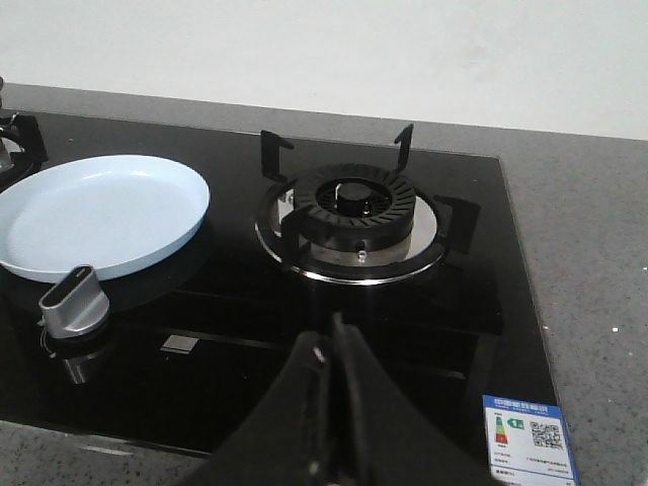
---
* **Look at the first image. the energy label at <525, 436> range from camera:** 11.4 inches.
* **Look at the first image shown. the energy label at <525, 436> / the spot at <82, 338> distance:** 11.3 inches.
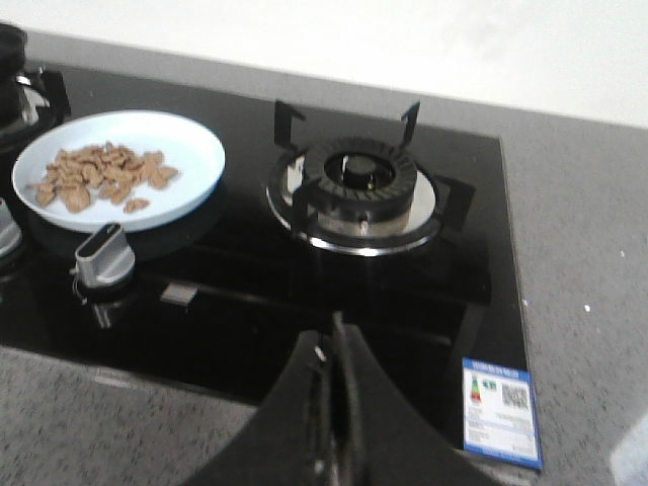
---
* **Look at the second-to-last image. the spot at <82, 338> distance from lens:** 13.3 inches.
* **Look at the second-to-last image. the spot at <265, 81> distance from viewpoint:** 27.1 inches.
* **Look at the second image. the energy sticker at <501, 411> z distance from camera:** 12.8 inches.
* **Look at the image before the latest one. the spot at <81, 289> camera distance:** 13.0 inches.
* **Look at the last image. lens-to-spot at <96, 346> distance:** 13.4 inches.
